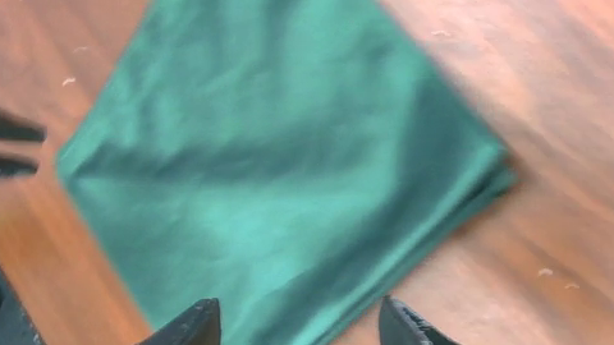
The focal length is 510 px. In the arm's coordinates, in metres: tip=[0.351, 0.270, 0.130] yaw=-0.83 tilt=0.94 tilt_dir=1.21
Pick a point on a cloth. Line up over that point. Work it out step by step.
Cloth: at (271, 157)
Spot straight below the gripper: (423, 270)
Gap right in the image ≈ -0.089 m
Gap up in the image ≈ 0.060 m
Image right, in the arm's axes = (cos(yaw), sin(yaw)) = (cos(-0.83), sin(-0.83)) = (0.675, -0.738)
Image up, in the arm's axes = (-sin(yaw), cos(yaw)) = (0.738, 0.675)
Move = gap right × image right + gap up × image up = -0.089 × (0.675, -0.738) + 0.060 × (0.738, 0.675) = (-0.016, 0.106) m
Goal = tip + move = (0.351, 0.270) + (-0.016, 0.106) = (0.335, 0.376) m
Length of the move = √((-0.016)² + 0.106²) = 0.107 m
Lined up to begin with (within 0.02 m)? 0.107 ≥ 0.02, so no
